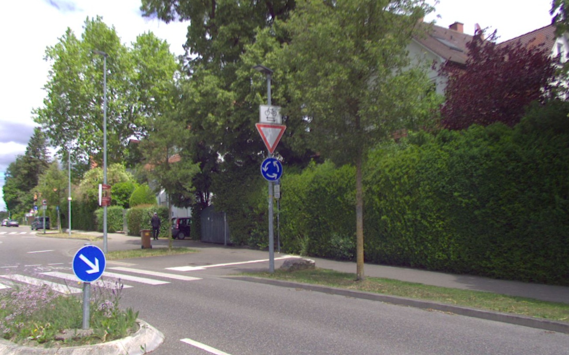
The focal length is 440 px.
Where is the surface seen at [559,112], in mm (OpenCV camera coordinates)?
(6049, -1376, 10561)

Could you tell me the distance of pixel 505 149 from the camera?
11.3 meters

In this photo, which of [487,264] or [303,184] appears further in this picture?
[303,184]

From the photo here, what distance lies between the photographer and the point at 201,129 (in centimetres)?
2326

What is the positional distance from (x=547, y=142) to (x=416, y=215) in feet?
12.1

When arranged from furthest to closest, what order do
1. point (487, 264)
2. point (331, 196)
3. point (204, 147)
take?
1. point (204, 147)
2. point (331, 196)
3. point (487, 264)

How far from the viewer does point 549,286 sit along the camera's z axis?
9.81 m

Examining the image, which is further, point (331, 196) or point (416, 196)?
point (331, 196)

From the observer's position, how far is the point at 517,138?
1131 cm

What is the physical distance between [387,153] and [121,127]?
1521 inches

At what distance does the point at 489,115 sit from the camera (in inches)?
547

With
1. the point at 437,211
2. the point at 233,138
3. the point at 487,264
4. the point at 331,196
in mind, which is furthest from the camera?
the point at 233,138

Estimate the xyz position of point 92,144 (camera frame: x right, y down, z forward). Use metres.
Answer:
(-21.26, -3.56, 46.82)

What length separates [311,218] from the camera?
16576 millimetres

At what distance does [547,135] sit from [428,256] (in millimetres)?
4081

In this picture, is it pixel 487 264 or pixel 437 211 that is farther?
pixel 437 211

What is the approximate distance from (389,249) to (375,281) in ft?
11.2

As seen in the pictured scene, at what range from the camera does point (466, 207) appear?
1179 cm

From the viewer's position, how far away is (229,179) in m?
20.9

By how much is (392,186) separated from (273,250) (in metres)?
7.09

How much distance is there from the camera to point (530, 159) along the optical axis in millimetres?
10682

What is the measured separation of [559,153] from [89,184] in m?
41.7

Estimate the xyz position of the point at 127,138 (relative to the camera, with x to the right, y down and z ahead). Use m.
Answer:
(-18.65, -4.48, 50.56)
